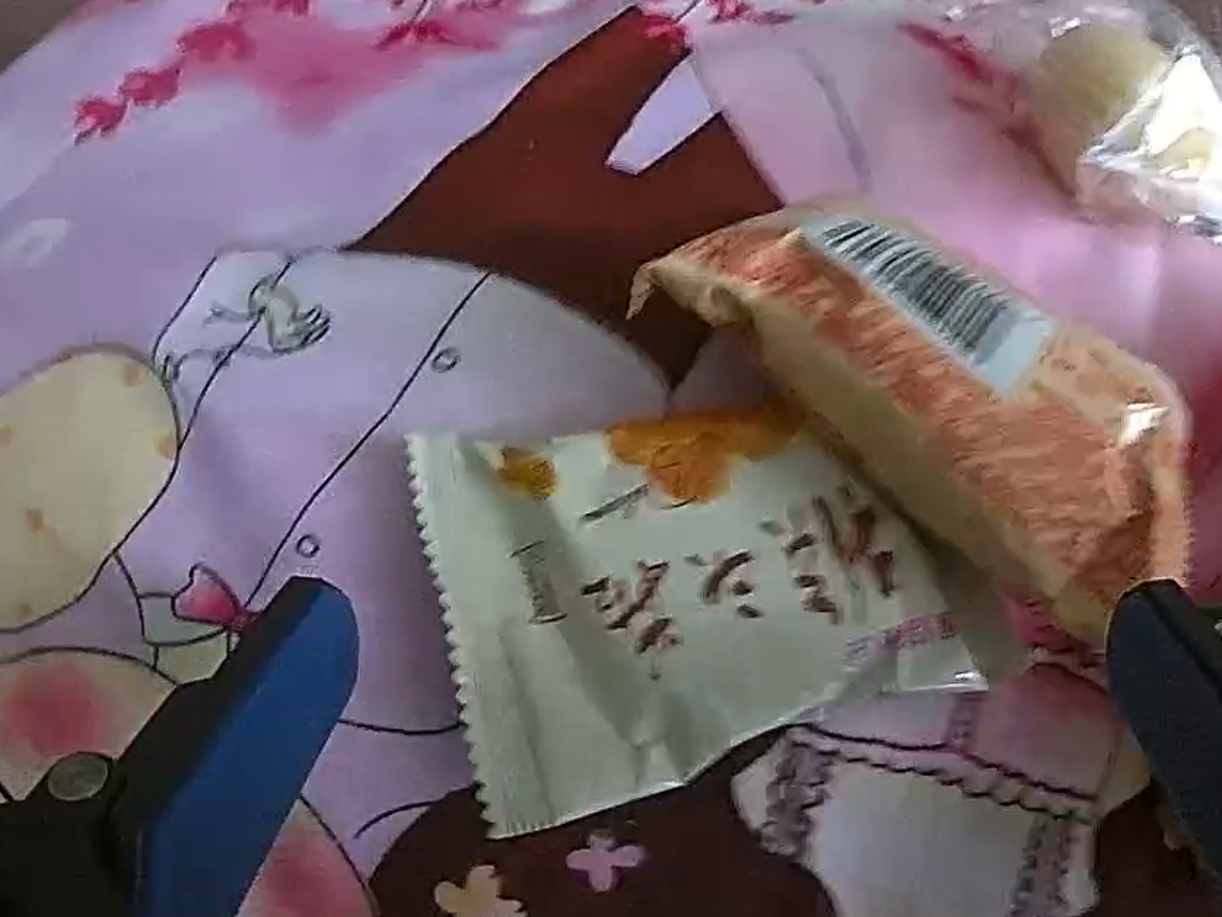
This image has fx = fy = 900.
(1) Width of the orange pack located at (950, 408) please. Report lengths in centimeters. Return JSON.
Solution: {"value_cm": 3.7}
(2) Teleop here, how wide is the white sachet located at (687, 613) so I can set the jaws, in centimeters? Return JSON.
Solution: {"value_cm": 5.2}
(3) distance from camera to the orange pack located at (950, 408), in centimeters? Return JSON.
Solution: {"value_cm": 12.6}
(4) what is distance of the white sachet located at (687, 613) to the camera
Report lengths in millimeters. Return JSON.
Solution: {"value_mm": 129}
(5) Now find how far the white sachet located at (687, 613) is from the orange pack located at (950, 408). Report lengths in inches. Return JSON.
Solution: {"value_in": 1.9}
